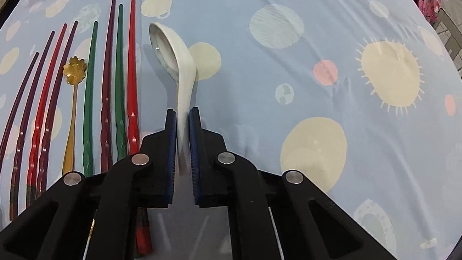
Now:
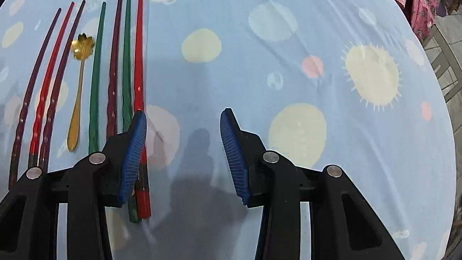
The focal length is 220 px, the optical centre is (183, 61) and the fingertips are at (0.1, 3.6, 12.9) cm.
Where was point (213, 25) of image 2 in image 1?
[211, 37]
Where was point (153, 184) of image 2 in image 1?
[153, 219]
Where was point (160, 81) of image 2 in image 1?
[156, 104]
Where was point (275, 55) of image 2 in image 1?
[282, 63]
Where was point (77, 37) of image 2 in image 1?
[69, 61]
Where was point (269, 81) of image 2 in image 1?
[277, 94]
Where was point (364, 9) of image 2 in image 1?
[374, 1]
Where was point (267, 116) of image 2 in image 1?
[278, 135]
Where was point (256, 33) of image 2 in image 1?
[259, 41]
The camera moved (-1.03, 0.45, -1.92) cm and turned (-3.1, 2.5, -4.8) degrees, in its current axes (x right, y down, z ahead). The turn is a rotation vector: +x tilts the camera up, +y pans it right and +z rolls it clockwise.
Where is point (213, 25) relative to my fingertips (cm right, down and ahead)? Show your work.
Same point in image 1: (211, 37)
Lens distortion: small
Without the rotation = (211, 37) rotated by (3.1, -2.5, 4.8) degrees = (204, 27)
Shift in x = 204 − 213 = -9 px, too small to triangulate
Estimated depth ≈ 19.6 cm
Right of the camera = (x − centre x) × depth / focal length = (213 − 183) × 19.6 / 220 = 2.7 cm
Down from the camera = (y − centre y) × depth / focal length = (25 − 61) × 19.6 / 220 = -3.2 cm
From the fingertips = (right, down, depth) − fingertips = (2.7, -3.2, 19.6) − (0.1, 3.6, 12.9) = (2.6, -6.8, 6.7) cm
Between the fingers? no
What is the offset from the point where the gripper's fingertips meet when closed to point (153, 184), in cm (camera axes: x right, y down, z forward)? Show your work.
Same point in image 1: (153, 219)
Lens distortion: too large to triangulate
Estimated depth ≈ 13.1 cm
Right of the camera ≈ -2.0 cm
Down from the camera ≈ 8.3 cm
From the fingertips = (right, down, depth) − fingertips = (-2.0, 8.3, 13.1) − (0.1, 3.6, 12.9) = (-2.1, 4.7, 0.2) cm
Between the fingers? no
